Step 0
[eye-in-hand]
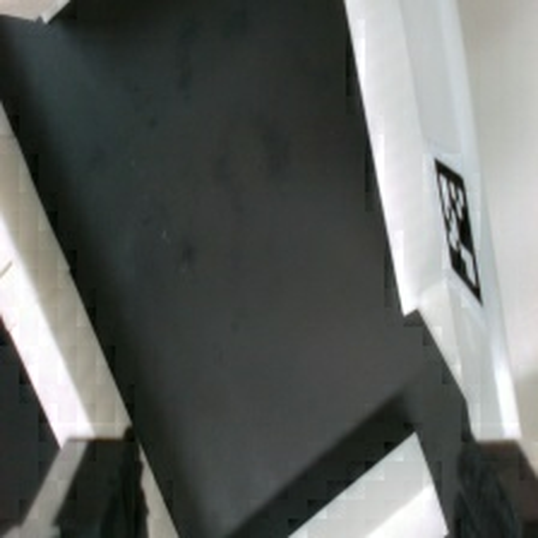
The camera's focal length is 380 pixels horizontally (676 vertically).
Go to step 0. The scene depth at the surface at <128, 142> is 212 mm.
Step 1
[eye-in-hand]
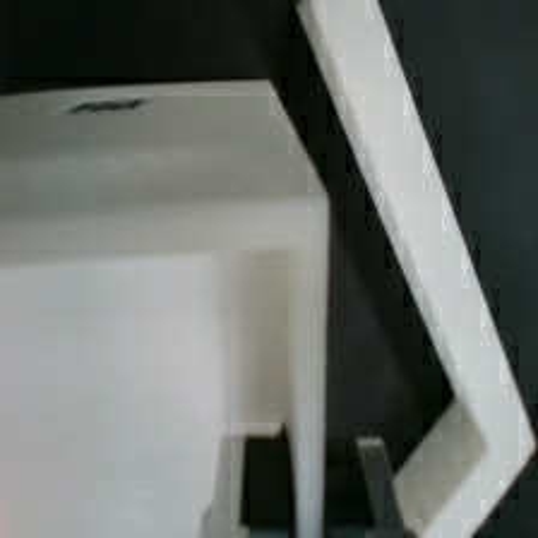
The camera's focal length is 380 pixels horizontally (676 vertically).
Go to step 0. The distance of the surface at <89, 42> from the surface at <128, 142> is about 35 mm.
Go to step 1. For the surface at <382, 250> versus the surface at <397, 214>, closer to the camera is the surface at <397, 214>.
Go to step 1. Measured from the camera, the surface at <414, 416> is 215 mm away.
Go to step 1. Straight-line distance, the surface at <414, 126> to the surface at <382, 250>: 49 mm.
